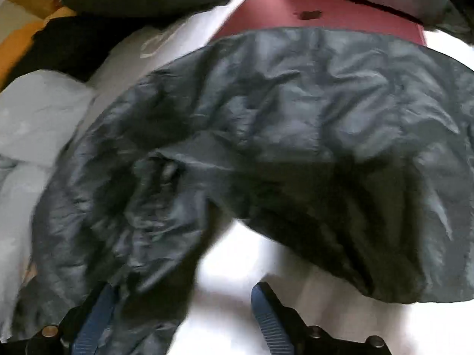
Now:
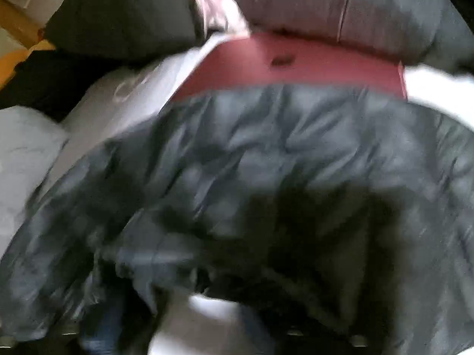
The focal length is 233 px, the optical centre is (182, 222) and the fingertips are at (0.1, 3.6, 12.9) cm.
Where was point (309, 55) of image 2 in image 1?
[335, 10]
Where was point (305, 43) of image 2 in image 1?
[330, 0]
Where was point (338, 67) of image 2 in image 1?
[363, 22]
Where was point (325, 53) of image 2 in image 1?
[350, 9]
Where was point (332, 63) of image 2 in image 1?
[357, 17]
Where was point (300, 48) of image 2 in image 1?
[325, 5]
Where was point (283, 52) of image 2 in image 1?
[311, 7]
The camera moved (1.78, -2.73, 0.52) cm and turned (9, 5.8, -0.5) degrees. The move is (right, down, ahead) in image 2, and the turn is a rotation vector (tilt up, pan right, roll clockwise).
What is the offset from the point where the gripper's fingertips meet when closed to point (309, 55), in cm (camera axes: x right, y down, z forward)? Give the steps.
Same point in image 1: (335, 10)
Lens distortion: too large to triangulate
Depth ≈ 15.7 cm
Right of the camera ≈ 12.5 cm
Down from the camera ≈ -16.5 cm
From the fingertips = (right, down, depth) − fingertips = (12.5, -16.5, 15.7) − (0.1, 3.6, 12.9) = (12.4, -20.1, 2.8) cm
Between the fingers? no
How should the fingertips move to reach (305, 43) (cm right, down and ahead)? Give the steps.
Same point in image 1: (330, 0)
Lens distortion: too large to triangulate
Depth ≈ 16.6 cm
Right of the camera ≈ 13.3 cm
Down from the camera ≈ -19.2 cm
From the fingertips = (right, down, depth) − fingertips = (13.3, -19.2, 16.6) − (0.1, 3.6, 12.9) = (13.2, -22.8, 3.7) cm
Between the fingers? no
